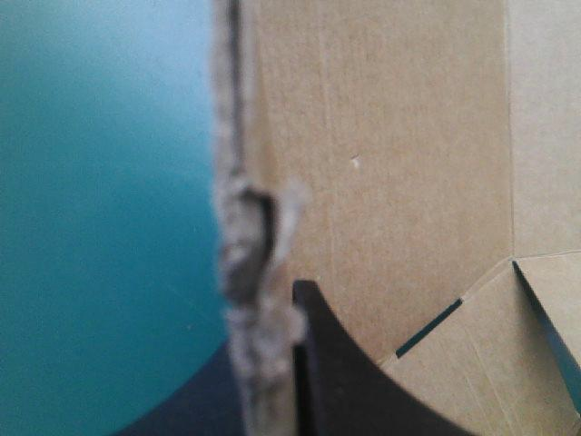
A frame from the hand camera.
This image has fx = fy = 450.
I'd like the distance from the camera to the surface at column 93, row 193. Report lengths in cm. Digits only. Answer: 30.8
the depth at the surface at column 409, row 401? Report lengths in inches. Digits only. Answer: 2.6
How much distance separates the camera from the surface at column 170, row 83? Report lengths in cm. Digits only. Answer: 31.1
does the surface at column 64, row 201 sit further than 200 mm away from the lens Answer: yes
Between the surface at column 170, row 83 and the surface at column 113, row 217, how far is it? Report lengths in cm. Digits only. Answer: 10.0
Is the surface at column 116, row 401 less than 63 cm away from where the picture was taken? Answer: yes
